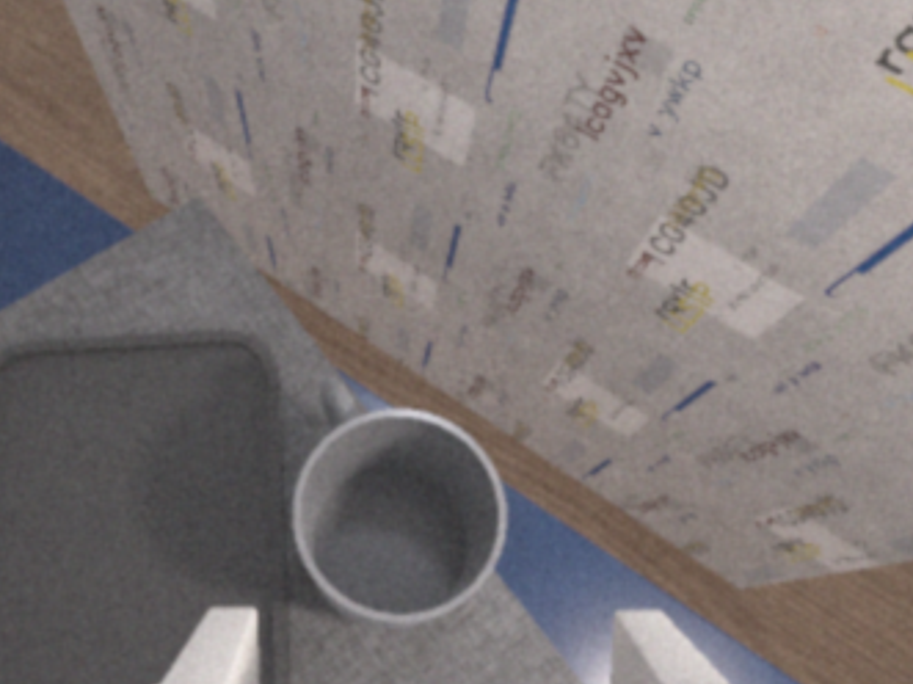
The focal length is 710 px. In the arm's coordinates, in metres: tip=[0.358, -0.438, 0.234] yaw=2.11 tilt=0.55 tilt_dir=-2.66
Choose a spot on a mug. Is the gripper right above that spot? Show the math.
Mug: at (395, 514)
Where the gripper would land: (383, 652)
Gap right in the image ≈ 0.006 m
Gap up in the image ≈ 0.073 m
Image right, in the arm's axes = (cos(yaw), sin(yaw)) = (cos(2.11), sin(2.11)) = (-0.513, 0.858)
Image up, in the arm's axes = (-sin(yaw), cos(yaw)) = (-0.858, -0.513)
Move = gap right · image right + gap up · image up = 0.006 · (-0.513, 0.858) + 0.073 · (-0.858, -0.513) = (-0.066, -0.032) m
Target = tip + move = (0.358, -0.438) + (-0.066, -0.032) = (0.292, -0.470) m
Distance to move = √((-0.066)² + (-0.032)²) = 0.073 m
Lined up (within 0.02 m)? 0.073 ≥ 0.02, so no
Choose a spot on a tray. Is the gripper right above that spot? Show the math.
Tray: at (114, 544)
Where the gripper would land: (383, 652)
Gap right in the image ≈ -0.147 m
Gap up in the image ≈ 0.056 m
Image right, in the arm's axes = (cos(yaw), sin(yaw)) = (cos(2.11), sin(2.11)) = (-0.513, 0.858)
Image up, in the arm's axes = (-sin(yaw), cos(yaw)) = (-0.858, -0.513)
Move = gap right · image right + gap up · image up = -0.147 · (-0.513, 0.858) + 0.056 · (-0.858, -0.513) = (0.027, -0.155) m
Target = tip + move = (0.358, -0.438) + (0.027, -0.155) = (0.385, -0.593) m
Distance to move = √(0.027² + (-0.155)²) = 0.157 m
Lined up (within 0.02 m)? 0.157 ≥ 0.02, so no
